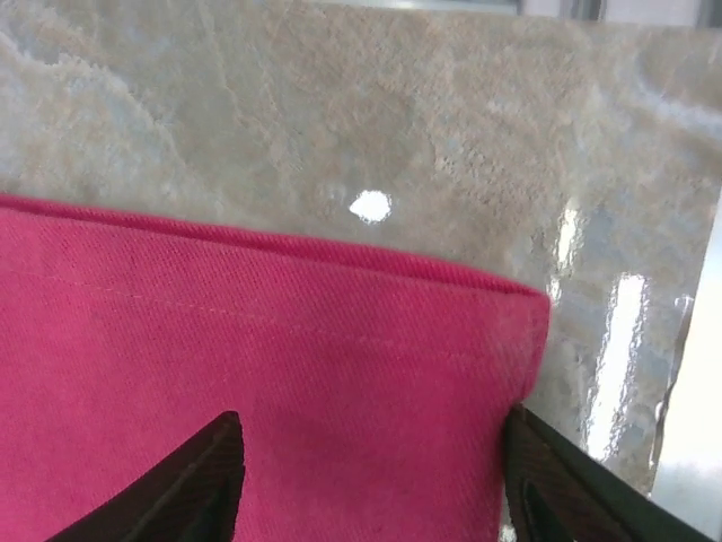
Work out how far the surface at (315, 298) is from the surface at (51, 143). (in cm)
Roughly 8.4 centimeters.
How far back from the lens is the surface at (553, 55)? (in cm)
Roughly 9.3 centimeters.
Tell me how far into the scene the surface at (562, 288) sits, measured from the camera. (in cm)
Roughly 9.5 centimeters.
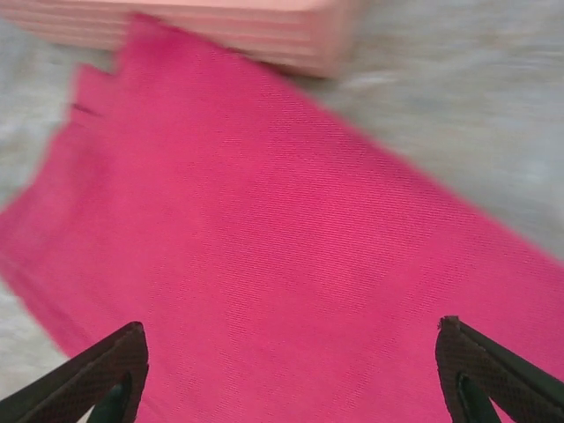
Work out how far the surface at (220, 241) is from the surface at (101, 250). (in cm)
Roughly 9.0 centimeters.
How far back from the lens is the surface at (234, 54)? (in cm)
Roughly 21.3 centimeters.
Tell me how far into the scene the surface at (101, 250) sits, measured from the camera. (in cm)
Roughly 24.1 centimeters.
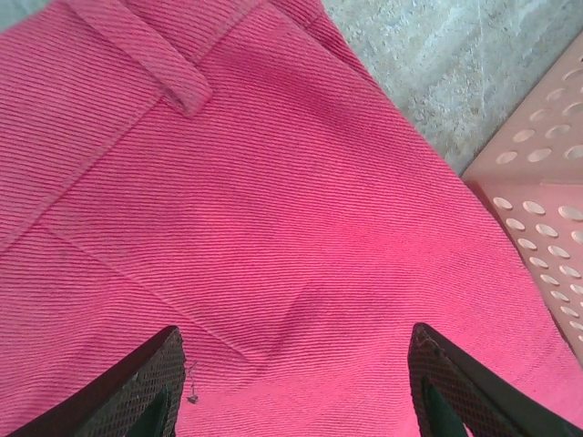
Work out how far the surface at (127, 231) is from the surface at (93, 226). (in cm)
Roughly 1.1 centimeters.
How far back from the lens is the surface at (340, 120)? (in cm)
Roughly 15.1 centimeters.
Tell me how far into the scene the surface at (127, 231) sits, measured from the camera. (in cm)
Roughly 13.1 centimeters.
